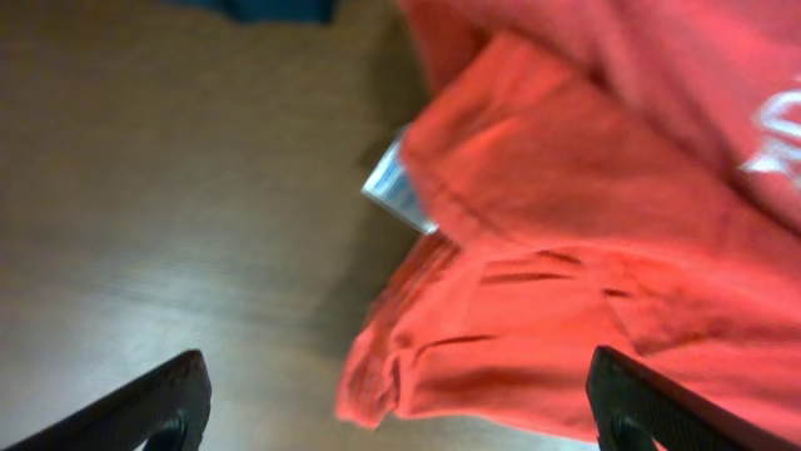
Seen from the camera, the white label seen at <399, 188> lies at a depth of 17.4 centimeters.
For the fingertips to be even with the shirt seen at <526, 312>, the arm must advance 9.1 centimeters.
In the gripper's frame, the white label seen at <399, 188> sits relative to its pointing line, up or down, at 1.0 centimeters up.
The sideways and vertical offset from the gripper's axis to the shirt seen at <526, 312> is 6.2 centimeters right and 5.4 centimeters down.
